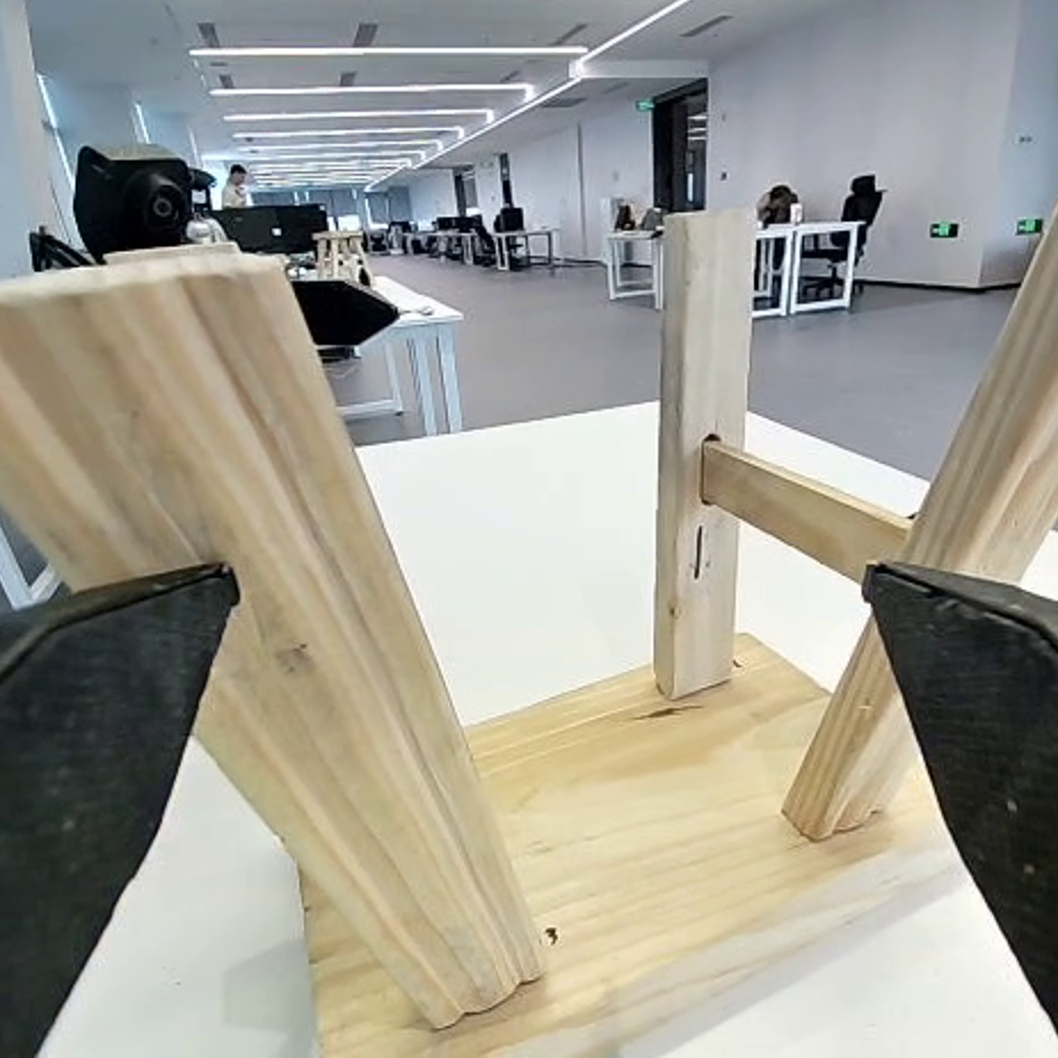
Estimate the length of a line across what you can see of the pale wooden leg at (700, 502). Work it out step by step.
True size ≈ 20.4 cm
Opposite edges: (695, 692), (710, 214)
Size in the image = √((710 - 695)² + (692 - 214)²) = 478 px
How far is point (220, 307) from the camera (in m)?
0.093
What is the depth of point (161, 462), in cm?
9.8
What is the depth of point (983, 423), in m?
0.162
